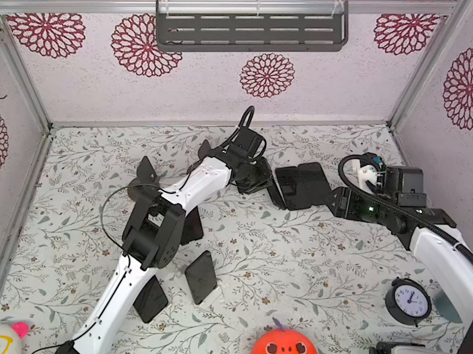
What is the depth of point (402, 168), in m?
0.660
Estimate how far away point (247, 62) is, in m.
1.114
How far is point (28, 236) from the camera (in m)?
0.980
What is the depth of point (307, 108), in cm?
125.6
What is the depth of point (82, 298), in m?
0.874
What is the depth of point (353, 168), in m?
0.801
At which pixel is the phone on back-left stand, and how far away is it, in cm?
(307, 180), 111.8 cm
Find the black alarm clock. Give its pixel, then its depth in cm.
(405, 300), 84.0 cm
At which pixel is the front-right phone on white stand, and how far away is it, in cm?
(201, 279), 92.4 cm
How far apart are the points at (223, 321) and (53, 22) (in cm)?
88.2
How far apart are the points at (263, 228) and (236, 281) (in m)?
0.168
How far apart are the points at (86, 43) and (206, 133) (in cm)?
45.4
